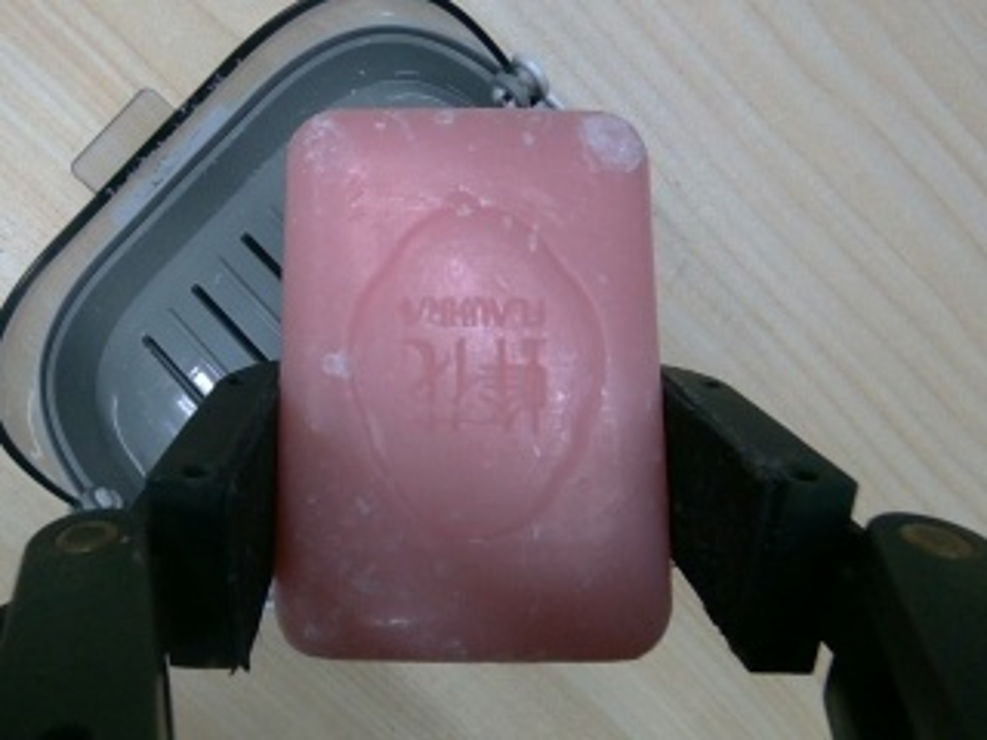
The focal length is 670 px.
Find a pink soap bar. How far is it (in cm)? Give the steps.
Location: (473, 547)
Opposite edges: (473, 112), (473, 658)
Apparent size = 658 - 112 = 546 px
Actual size: about 7.0 cm
Depth = focal length * actual size / apparent size = 670 * 7.0 / 546 = 8.6 cm
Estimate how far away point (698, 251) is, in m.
0.185
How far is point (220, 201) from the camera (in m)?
0.150
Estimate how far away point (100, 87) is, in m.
0.174
